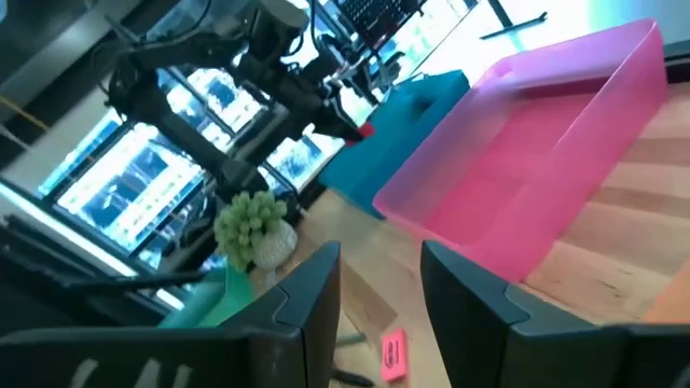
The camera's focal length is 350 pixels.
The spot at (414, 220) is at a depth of 44 cm.
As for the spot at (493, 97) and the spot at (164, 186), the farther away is the spot at (164, 186).
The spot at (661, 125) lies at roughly 29 cm from the camera.
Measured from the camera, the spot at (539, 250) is 28 cm away.
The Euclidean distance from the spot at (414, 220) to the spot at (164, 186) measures 348 cm.
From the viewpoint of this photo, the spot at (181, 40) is 54 cm away.
